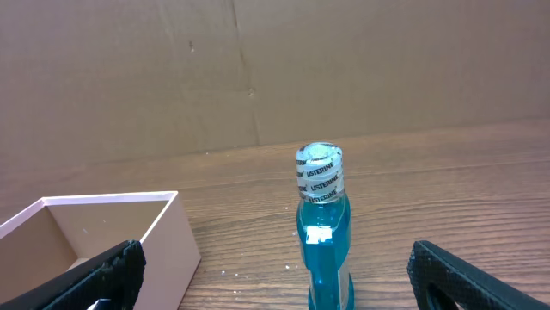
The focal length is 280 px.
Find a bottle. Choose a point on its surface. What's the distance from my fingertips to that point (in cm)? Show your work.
Where the fingertips would meet: at (271, 256), depth: about 9.5 cm
Bottle: at (323, 214), depth: about 19.0 cm
Ahead = object depth - fingertip depth = 19.0 - 9.5 = 9.5 cm
Right of the fingertips: about 3.5 cm
Down from the fingertips: about 0.7 cm
Total distance = sqrt(ahead^2 + right^2 + down^2) = sqrt(9.5^2 + 3.5^2 + 0.7^2) = 10.1 cm
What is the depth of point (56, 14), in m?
0.544
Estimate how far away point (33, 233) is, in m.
0.325
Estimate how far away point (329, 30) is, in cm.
52.0
